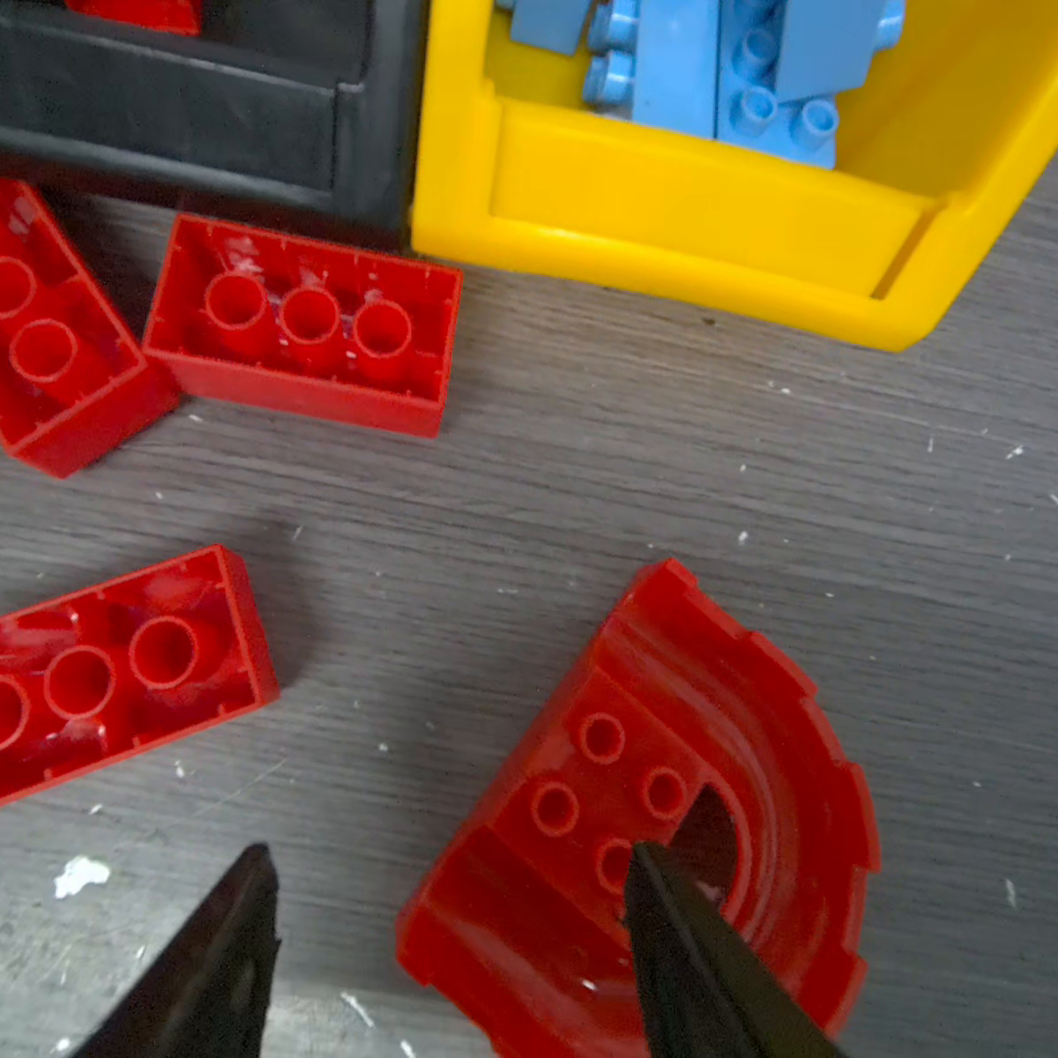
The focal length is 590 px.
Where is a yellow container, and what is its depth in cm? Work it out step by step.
Location: (568, 192)
Edge pixels: (417, 175), (1038, 175)
Size in pixels = 1038 − 417 = 621 px
True size ≈ 11.8 cm
Distance from the camera = focal length × true size ÷ size in pixels = 590 × 11.8 ÷ 621 = 11.2 cm
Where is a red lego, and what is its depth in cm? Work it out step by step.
Location: (39, 696)
Edge pixels: (45, 603), (100, 766)
Size in pixels = √((100 − 45)² + (766 − 603)²) = 172 px
True size ≈ 3.2 cm
Distance from the camera = focal length × true size ÷ size in pixels = 590 × 3.2 ÷ 172 = 11.0 cm
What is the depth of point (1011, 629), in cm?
15.7
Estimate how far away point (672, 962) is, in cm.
8.1
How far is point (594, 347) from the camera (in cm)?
15.9
